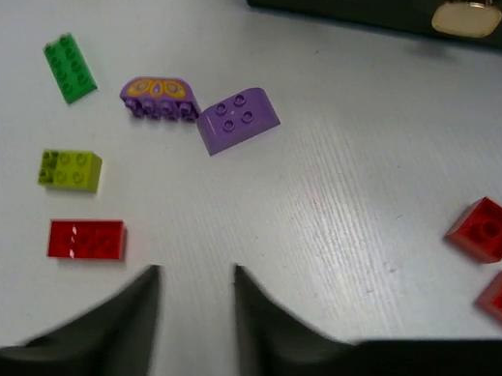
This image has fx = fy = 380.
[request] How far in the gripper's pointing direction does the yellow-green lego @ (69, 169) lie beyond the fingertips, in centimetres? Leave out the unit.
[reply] 16.2
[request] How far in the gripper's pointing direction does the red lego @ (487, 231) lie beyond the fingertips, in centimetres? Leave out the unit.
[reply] 7.9
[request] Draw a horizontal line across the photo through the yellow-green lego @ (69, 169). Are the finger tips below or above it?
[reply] below
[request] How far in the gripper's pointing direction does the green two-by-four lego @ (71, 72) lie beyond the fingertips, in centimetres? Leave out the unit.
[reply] 25.5
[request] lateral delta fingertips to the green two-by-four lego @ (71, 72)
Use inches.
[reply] left by 5.0
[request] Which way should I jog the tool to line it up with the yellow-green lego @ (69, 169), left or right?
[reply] left
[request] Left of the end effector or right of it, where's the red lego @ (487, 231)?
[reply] right
